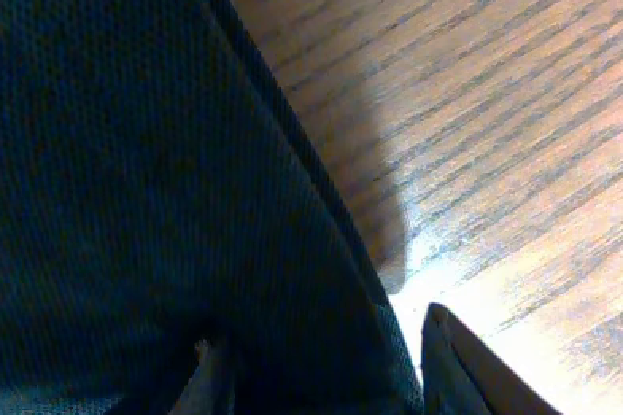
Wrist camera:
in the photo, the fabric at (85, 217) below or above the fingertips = above
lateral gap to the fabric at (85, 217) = left by 0.038 m
